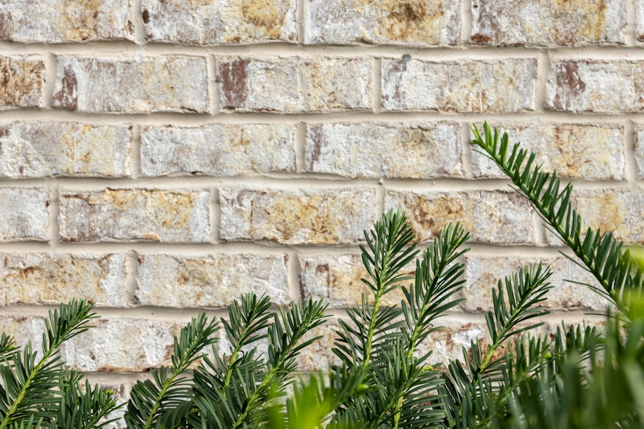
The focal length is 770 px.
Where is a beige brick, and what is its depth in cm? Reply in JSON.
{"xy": [384, 150], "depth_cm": 95.9}
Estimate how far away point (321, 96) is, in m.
0.961
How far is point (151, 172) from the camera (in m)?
0.962
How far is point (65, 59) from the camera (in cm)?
96.3
